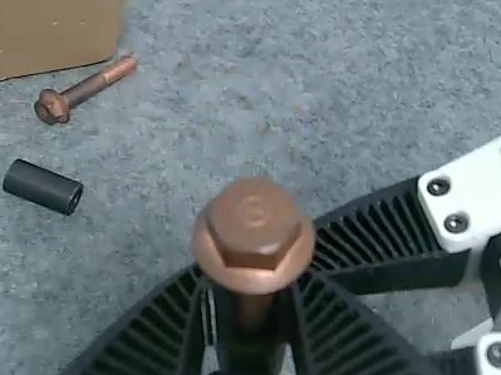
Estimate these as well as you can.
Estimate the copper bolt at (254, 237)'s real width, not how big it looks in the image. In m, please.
0.019 metres.

